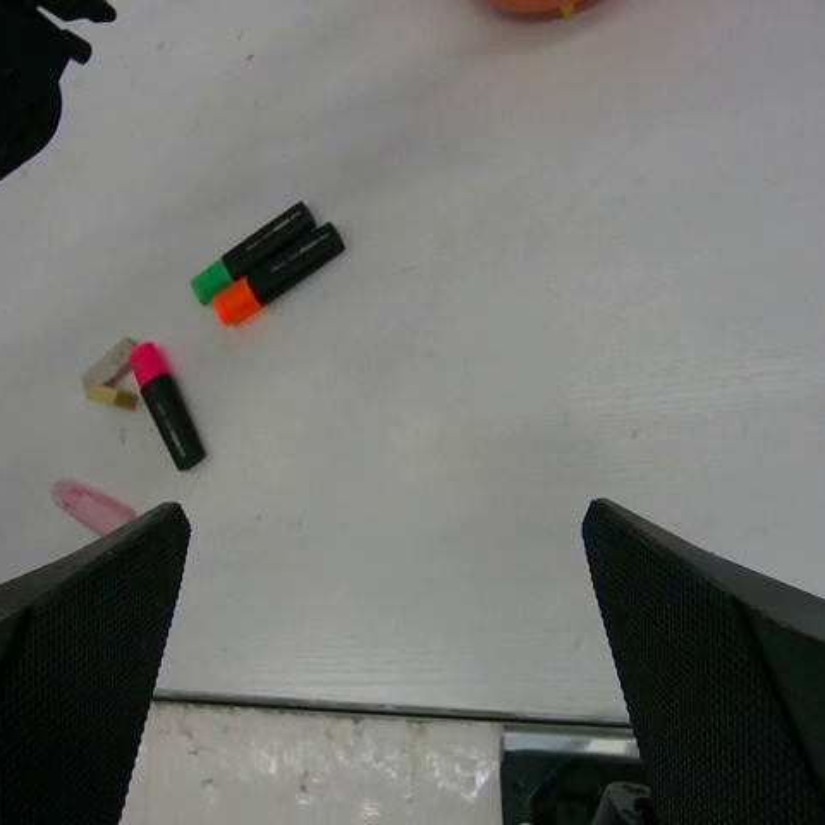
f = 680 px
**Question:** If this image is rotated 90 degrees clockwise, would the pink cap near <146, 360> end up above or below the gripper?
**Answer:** above

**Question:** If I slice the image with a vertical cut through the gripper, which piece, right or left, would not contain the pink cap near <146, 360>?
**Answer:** right

